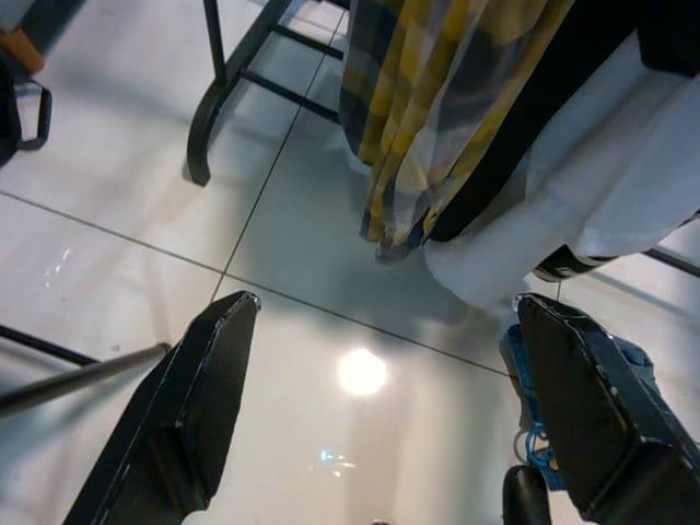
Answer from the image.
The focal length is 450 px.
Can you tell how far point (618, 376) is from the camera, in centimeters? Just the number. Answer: 7.3
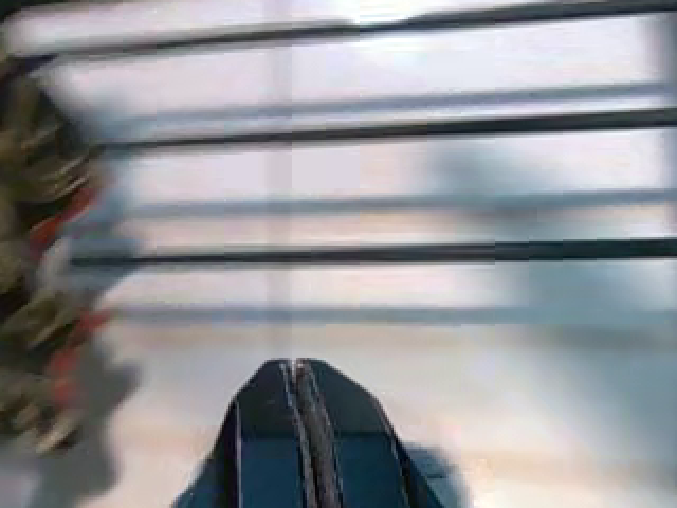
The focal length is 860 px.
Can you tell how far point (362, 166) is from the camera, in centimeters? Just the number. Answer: 79.6
